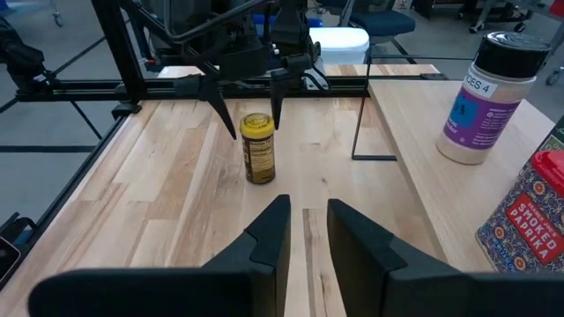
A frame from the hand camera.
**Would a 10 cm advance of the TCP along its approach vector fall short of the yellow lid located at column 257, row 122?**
Yes.

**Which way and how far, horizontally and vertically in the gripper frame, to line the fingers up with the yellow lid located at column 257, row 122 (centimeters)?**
4.6 to the left, 3.3 down

